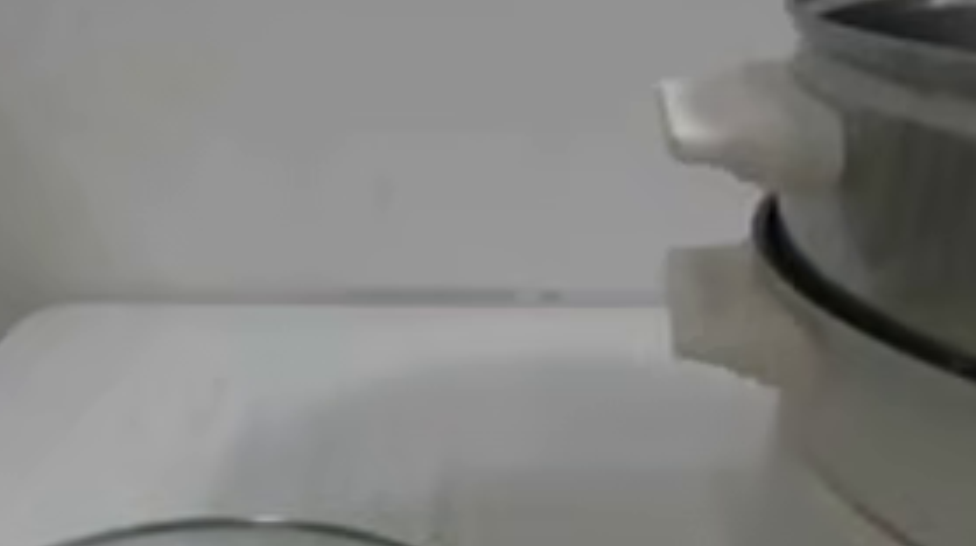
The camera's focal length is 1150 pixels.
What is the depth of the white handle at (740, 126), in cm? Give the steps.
True span ≈ 4.8 cm
Edges: (662, 126), (841, 126)
Apparent span = 841 - 662 = 179 px
Depth = focal length · true span / apparent span = 1150 · 4.8 / 179 = 30.8 cm
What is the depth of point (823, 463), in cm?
33.9
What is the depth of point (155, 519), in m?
0.511
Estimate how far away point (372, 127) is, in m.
0.686
